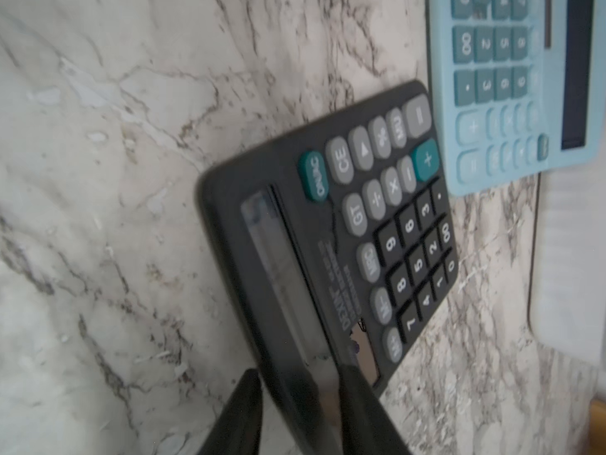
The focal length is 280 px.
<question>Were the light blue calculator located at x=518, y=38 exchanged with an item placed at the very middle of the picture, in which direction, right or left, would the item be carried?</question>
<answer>right</answer>
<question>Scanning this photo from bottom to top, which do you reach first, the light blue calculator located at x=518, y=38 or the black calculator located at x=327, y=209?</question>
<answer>the black calculator</answer>
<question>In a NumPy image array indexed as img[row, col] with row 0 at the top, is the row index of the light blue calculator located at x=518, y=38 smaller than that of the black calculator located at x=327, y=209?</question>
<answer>yes</answer>
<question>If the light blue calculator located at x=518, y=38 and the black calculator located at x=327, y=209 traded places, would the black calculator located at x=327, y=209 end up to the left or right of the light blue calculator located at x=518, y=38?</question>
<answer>right</answer>
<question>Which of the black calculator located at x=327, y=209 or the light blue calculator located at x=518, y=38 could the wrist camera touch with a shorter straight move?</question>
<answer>the black calculator</answer>
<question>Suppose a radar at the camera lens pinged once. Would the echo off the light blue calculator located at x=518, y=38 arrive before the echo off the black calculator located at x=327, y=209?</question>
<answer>no</answer>
